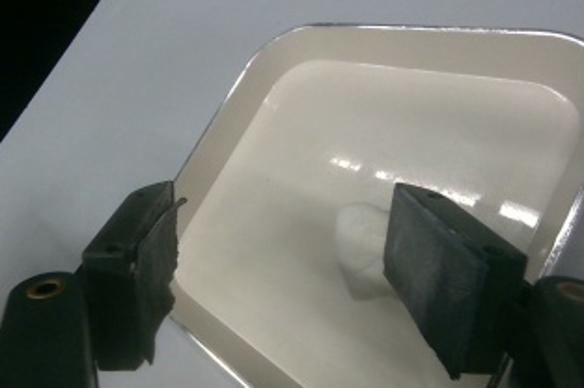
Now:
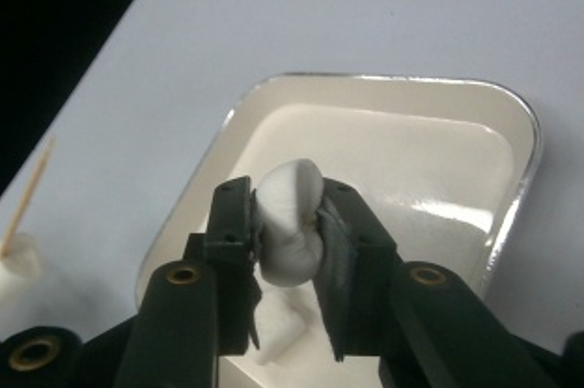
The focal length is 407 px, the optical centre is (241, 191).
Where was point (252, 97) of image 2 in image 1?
[272, 51]
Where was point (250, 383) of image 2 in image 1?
[267, 365]
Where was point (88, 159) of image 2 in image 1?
[84, 117]
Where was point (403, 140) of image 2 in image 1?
[446, 101]
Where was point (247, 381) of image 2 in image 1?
[262, 362]
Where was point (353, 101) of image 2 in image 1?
[388, 57]
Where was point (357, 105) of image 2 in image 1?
[392, 61]
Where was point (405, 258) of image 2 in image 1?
hidden
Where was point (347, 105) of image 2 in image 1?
[380, 61]
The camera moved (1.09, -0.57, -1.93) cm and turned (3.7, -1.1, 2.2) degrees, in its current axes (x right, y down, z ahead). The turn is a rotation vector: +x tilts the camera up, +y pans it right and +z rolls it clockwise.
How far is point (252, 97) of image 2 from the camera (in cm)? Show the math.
Same point in image 1: (272, 51)
Lens distortion: small
Without the rotation = (272, 51) rotated by (-3.7, 1.1, -2.2) degrees = (274, 78)
Shift in x = 274 - 252 = 22 px
Pixels from centre = 274 - 241 = 33 px
Depth = (focal length * move right - pixels from centre * move ahead) / shift = (407 * 1.09 - 33 * (-1.93)) / 22 = (443.63 - (-63.69)) / 22 = 507.32 / 22 = 23.1 cm
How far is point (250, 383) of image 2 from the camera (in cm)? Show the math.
Same point in image 1: (267, 365)
Lens distortion: small
Without the rotation = (267, 365) rotated by (-3.7, 1.1, -2.2) degrees = (283, 396)
Shift in x = 283 - 250 = 33 px
Pixels from centre = 283 - 241 = 42 px
Depth = (focal length * move right - pixels from centre * move ahead) / shift = (407 * 1.09 - 42 * (-1.93)) / 33 = (443.63 - (-81.06)) / 33 = 524.69 / 33 = 15.9 cm
